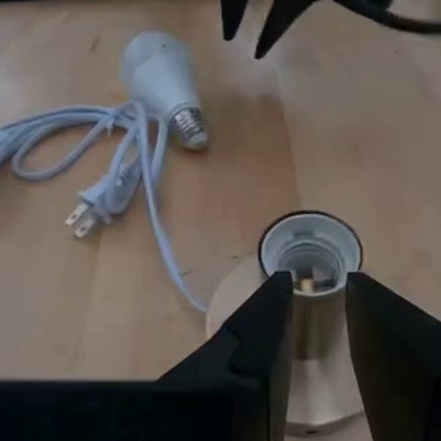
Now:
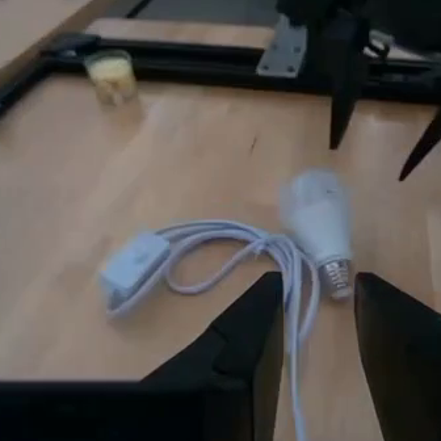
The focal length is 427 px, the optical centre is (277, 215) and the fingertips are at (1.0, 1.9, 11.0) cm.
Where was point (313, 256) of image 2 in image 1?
[160, 110]
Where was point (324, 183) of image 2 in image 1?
[158, 40]
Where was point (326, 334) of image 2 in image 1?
[185, 180]
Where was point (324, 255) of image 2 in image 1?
[172, 106]
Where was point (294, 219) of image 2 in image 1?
[134, 80]
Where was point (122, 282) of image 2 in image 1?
out of view
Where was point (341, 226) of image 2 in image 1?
[184, 78]
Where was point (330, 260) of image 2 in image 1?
[178, 110]
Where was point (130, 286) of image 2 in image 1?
out of view
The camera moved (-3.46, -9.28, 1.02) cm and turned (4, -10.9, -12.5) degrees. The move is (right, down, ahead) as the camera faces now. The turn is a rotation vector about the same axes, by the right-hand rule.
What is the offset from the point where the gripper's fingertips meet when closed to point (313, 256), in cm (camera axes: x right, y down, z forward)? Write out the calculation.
In image 1: (160, 110)
Lens distortion: small
Without the rotation = (160, 110) rotated by (-4, 10.9, 12.5) degrees = (265, 130)
Disparity in y = 130 − 256 = -126 px
Pixels from centre = 130 − 215 = -85 px
Depth = (focal length × move down − pixels from centre × move ahead) / disparity = (427 × (-9.28) − (-85) × 1.02) / (-126) = (-3962.56 − (-86.7)) / (-126) = -3875.86 / (-126) = 30.8 cm
Right of the camera = (x − centre x) × depth / focal length = (313 − 277) × 30.8 / 427 = 2.6 cm
Down from the camera = (y − centre y) × depth / focal length = (256 − 215) × 30.8 / 427 = 3.0 cm
From the fingertips = (right, down, depth) − fingertips = (2.6, 3.0, 30.8) − (1.0, 1.9, 11.0) = (1.6, 1.1, 19.8) cm
Would closing now pinch that exact spot? no
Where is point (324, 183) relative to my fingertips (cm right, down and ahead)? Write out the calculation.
In image 1: (158, 40)
Lens distortion: small
Without the rotation = (158, 40) rotated by (-4, 10.9, 12.5) degrees = (278, 66)
Disparity in y = 66 − 183 = -117 px
Pixels from centre = 66 − 215 = -149 px
Depth = (focal length × move down − pixels from centre × move ahead) / disparity = (427 × (-9.28) − (-149) × 1.02) / (-117) = (-3962.56 − (-151.98)) / (-117) = -3810.58 / (-117) = 32.6 cm
Right of the camera = (x − centre x) × depth / focal length = (324 − 277) × 32.6 / 427 = 3.6 cm
Down from the camera = (y − centre y) × depth / focal length = (183 − 215) × 32.6 / 427 = -2.4 cm
From the fingertips = (right, down, depth) − fingertips = (3.6, -2.4, 32.6) − (1.0, 1.9, 11.0) = (2.6, -4.3, 21.6) cm
Would closing now pinch that exact spot? no
